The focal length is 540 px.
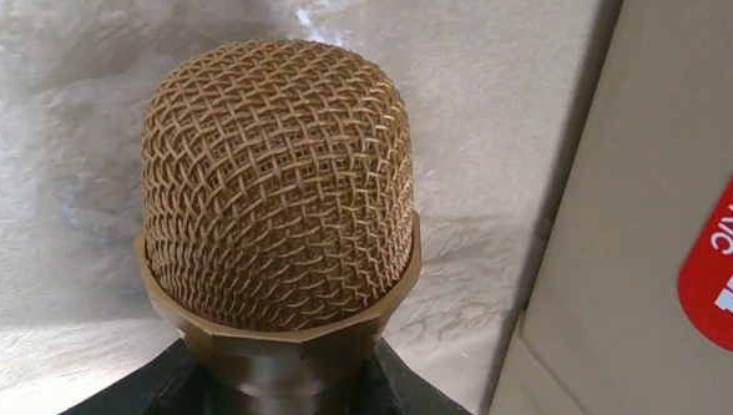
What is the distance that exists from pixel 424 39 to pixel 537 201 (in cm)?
8.2

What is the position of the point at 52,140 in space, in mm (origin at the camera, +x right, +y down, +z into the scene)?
(-62, -13, 101)

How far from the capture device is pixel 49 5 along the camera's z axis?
3.49 inches

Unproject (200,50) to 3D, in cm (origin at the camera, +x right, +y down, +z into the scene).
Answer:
(-3.3, -3.1, 10.5)

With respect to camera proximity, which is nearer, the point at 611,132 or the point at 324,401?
the point at 324,401

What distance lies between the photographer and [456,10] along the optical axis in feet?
0.42

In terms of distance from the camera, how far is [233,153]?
0.08 meters

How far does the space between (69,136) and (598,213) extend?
14.0 cm

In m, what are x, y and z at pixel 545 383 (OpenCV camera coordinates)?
(0.068, 0.067, 0.206)

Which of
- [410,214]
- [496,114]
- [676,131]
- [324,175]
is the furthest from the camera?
[496,114]

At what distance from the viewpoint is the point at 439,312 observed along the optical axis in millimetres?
200

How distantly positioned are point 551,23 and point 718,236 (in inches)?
2.53

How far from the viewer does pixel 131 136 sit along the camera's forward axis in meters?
0.11

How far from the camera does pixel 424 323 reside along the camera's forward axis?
20.1cm

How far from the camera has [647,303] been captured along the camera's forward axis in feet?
0.49

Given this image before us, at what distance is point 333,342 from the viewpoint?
0.10 m

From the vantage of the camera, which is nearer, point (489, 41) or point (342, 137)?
point (342, 137)

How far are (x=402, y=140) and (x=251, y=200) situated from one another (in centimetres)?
3.0

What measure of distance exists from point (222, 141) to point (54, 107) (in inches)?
1.62

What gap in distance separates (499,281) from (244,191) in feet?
0.47

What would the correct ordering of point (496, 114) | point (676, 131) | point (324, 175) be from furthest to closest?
1. point (496, 114)
2. point (676, 131)
3. point (324, 175)

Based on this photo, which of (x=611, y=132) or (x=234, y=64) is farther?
(x=611, y=132)

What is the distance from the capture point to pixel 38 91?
0.311ft
